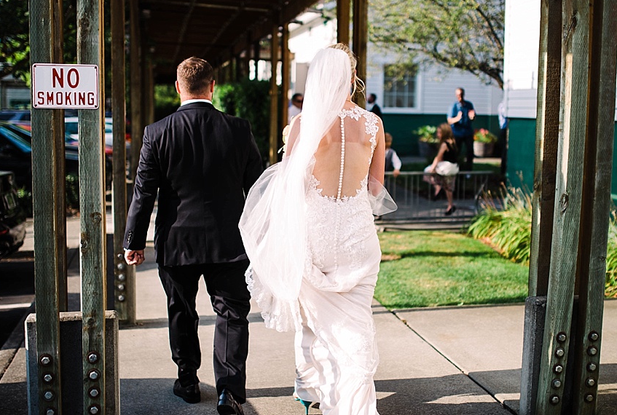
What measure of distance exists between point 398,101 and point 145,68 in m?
10.5

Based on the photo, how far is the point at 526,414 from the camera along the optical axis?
3.97 m

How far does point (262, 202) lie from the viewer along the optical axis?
12.5 ft

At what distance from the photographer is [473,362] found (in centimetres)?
496

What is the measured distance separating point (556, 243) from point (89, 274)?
2332 mm

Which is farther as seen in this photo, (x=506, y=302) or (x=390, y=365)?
(x=506, y=302)

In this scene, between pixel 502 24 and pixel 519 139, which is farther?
pixel 502 24

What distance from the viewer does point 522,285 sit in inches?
282

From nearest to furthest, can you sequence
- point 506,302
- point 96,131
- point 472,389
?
point 96,131, point 472,389, point 506,302

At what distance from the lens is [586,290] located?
384 centimetres

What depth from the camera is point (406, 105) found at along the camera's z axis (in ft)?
85.8

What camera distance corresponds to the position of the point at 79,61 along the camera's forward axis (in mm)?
3348

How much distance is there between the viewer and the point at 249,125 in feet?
13.4

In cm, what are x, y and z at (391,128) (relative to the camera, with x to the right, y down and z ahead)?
(291, -277, 2556)

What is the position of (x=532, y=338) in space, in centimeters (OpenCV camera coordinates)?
(120, 71, 393)

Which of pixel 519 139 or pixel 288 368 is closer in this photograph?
pixel 288 368

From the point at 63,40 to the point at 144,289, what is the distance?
3817 millimetres

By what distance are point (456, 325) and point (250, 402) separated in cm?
217

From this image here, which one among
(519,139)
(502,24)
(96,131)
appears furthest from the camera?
(502,24)

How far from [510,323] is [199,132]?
3.21 m

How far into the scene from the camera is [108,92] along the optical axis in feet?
70.3

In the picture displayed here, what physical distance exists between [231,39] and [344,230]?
1541 centimetres

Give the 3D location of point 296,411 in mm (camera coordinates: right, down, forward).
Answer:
(-68, 1146, 4151)
